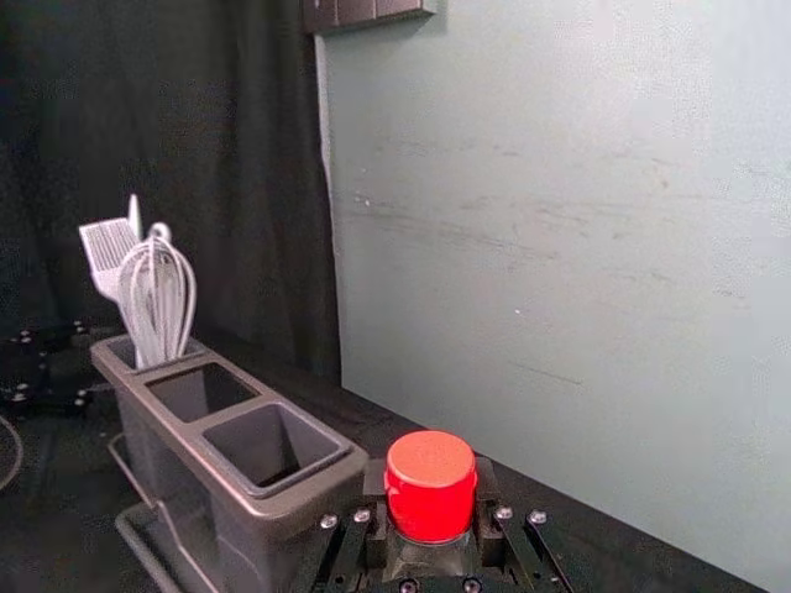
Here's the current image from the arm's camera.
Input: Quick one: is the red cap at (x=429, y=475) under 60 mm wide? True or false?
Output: True.
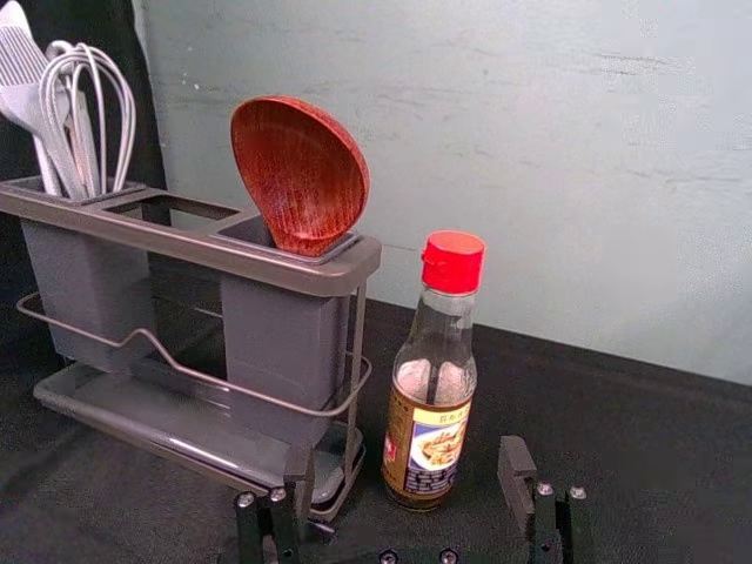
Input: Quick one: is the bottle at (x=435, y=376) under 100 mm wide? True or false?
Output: True.
